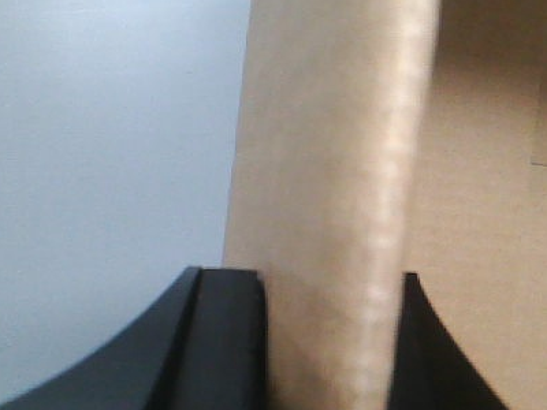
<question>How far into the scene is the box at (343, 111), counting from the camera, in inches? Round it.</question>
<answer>Looks like 3 inches.</answer>
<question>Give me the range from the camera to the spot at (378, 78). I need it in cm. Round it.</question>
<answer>Maybe 7 centimeters.</answer>
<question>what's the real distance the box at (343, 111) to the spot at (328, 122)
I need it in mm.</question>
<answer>I get 5 millimeters.</answer>
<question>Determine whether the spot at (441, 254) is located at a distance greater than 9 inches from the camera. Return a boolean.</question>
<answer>true</answer>
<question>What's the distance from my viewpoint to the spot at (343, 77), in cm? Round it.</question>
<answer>The spot at (343, 77) sits about 8 centimeters away.</answer>
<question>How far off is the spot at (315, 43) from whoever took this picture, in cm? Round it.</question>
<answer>Somewhere near 10 centimeters.</answer>
